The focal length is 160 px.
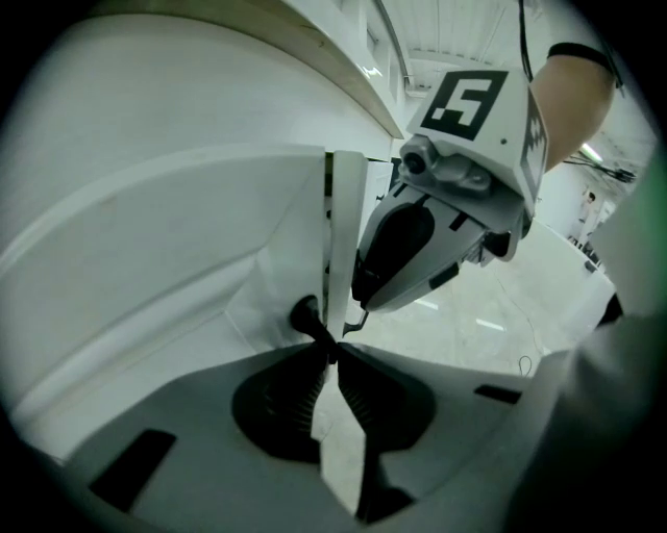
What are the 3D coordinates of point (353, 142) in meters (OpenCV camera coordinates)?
(0.037, -0.218, 0.231)

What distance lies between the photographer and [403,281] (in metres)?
0.097

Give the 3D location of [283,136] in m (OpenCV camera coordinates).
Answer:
(-0.044, -0.118, 0.115)

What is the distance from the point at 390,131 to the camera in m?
0.374

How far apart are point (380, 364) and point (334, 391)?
0.575m

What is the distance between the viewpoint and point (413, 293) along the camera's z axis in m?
0.095

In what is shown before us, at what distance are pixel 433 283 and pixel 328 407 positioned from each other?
59.1 cm

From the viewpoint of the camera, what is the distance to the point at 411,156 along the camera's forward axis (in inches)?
3.49

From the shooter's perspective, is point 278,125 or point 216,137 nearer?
point 216,137

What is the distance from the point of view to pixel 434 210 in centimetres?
9.3

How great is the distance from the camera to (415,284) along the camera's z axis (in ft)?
0.296

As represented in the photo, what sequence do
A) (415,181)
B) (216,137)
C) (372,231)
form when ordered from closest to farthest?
1. (216,137)
2. (415,181)
3. (372,231)

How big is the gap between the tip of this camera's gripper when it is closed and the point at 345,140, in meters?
0.270

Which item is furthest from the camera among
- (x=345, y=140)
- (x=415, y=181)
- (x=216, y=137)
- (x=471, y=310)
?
(x=471, y=310)

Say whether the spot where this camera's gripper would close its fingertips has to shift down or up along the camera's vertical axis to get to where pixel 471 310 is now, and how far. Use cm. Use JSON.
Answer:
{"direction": "down", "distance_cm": 22.2}

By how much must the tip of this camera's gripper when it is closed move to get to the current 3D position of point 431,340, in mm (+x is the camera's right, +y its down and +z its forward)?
(467, 304, 528)

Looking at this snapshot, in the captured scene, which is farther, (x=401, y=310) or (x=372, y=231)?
(x=401, y=310)

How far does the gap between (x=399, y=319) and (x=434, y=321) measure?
0.653 ft

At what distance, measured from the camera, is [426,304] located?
2.675ft

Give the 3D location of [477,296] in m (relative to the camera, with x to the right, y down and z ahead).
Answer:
(1.023, 0.210, 0.866)

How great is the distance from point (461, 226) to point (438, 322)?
0.866 metres

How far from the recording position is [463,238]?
0.074 m

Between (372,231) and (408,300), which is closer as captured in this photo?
(408,300)

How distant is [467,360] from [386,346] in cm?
42.2

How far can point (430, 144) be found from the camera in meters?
0.075

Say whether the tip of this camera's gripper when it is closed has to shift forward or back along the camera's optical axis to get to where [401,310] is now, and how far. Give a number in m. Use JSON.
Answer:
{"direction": "forward", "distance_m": 0.671}

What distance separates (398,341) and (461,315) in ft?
1.518
